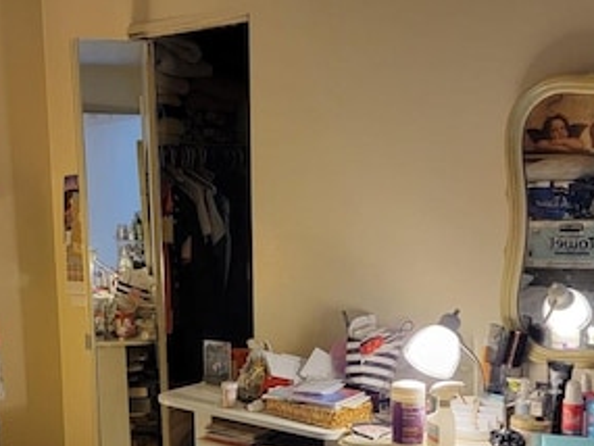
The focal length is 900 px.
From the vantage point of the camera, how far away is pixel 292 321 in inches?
123

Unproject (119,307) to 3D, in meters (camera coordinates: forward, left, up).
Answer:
(3.54, 0.71, -0.34)

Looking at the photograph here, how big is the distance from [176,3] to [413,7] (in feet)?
3.23

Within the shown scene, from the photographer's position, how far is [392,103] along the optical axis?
281 centimetres

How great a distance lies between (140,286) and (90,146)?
1.89 ft

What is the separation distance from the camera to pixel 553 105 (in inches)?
97.2

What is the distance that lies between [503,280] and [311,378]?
25.7 inches

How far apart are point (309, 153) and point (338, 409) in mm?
925

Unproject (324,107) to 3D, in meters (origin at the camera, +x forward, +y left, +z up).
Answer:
(2.99, -0.08, 0.37)

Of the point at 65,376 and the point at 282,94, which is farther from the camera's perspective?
the point at 65,376

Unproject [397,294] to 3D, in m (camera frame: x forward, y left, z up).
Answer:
(2.82, -0.31, -0.22)

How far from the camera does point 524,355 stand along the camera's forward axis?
8.18ft

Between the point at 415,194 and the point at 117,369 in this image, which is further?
the point at 117,369

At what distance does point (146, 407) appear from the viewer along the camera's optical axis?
11.7 ft

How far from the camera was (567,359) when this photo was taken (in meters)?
2.42

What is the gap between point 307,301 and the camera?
306cm

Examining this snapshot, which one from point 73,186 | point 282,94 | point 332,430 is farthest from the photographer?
point 73,186

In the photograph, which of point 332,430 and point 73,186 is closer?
point 332,430

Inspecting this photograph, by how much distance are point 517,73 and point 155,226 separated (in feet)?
5.10

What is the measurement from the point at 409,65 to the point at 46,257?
70.3 inches

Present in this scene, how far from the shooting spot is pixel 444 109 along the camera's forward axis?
2706 mm

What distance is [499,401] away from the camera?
8.16 feet

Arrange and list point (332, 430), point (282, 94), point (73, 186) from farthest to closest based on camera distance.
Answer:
1. point (73, 186)
2. point (282, 94)
3. point (332, 430)
